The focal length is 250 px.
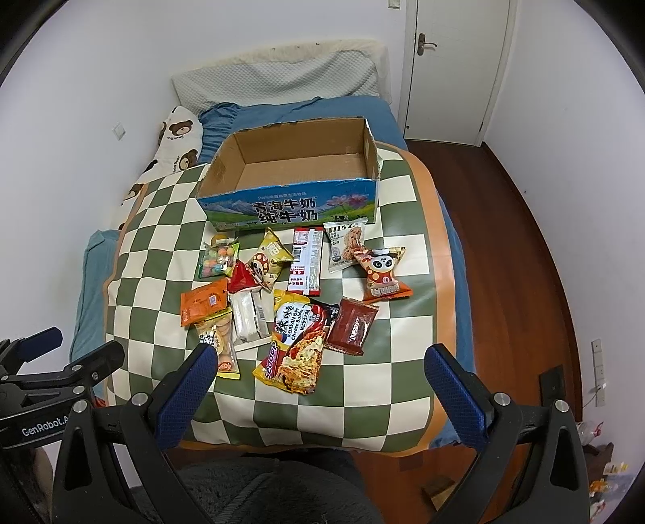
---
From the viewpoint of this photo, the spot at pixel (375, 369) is 38.0 centimeters away.
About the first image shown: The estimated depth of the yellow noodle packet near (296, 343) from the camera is 38.6 centimeters.
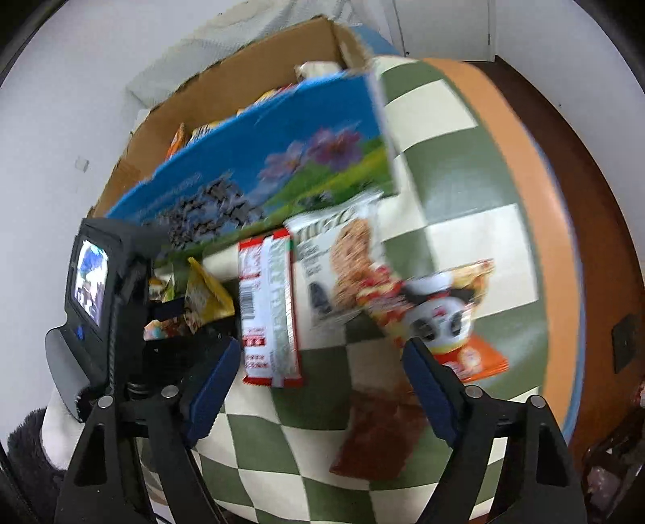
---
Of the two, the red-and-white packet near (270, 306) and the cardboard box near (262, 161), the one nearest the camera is the cardboard box.
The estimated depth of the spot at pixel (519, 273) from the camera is 14.7 centimeters.
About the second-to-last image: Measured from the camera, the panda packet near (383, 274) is 38.1 centimeters away.
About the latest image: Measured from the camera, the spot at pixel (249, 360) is 20.1 centimeters away.
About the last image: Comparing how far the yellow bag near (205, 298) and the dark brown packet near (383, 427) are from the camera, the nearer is the dark brown packet.
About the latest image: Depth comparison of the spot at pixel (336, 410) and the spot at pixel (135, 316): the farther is the spot at pixel (336, 410).
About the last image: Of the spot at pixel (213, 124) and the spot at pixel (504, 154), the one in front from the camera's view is the spot at pixel (504, 154).
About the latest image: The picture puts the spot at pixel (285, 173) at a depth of 17.2 centimeters.
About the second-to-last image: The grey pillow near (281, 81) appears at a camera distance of 126.2 centimeters.
